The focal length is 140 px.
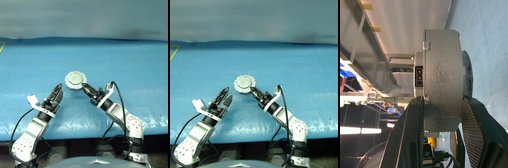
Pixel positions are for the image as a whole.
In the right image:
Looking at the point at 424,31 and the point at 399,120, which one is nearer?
the point at 399,120

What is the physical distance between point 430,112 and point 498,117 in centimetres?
17.9

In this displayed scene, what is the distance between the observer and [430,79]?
0.09 metres

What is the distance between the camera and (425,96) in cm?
9.0

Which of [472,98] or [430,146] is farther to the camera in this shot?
[430,146]

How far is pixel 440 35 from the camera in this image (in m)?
0.11

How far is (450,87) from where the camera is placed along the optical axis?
0.09m

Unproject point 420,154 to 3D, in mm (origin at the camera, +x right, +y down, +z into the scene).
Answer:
(-2, 32, 63)

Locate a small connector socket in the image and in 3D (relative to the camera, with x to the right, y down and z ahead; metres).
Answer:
[419,74], at (-0.003, -0.007, 0.107)

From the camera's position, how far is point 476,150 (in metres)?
0.07

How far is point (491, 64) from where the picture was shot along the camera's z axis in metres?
0.26

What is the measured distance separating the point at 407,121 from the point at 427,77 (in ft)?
0.11

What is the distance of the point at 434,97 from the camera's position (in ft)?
0.30

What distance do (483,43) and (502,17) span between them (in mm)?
72

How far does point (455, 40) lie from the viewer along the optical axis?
0.10m

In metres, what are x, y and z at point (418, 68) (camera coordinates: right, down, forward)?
(-0.004, -0.012, 0.108)
